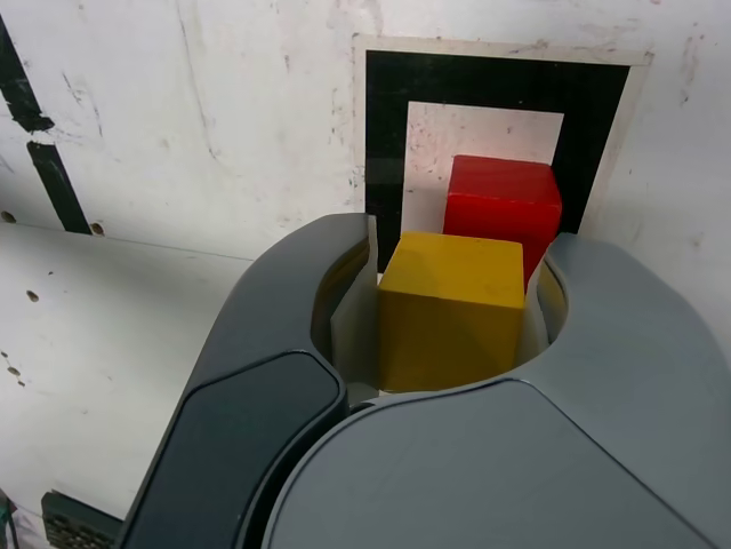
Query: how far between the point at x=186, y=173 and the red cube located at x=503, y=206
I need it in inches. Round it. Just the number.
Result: 6
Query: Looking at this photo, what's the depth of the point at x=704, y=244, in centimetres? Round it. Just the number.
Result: 19
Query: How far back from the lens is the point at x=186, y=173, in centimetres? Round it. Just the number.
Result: 23
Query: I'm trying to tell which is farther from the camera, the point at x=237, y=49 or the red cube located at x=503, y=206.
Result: point at x=237, y=49
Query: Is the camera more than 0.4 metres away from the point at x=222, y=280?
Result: No.
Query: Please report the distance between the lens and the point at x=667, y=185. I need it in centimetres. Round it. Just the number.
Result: 18
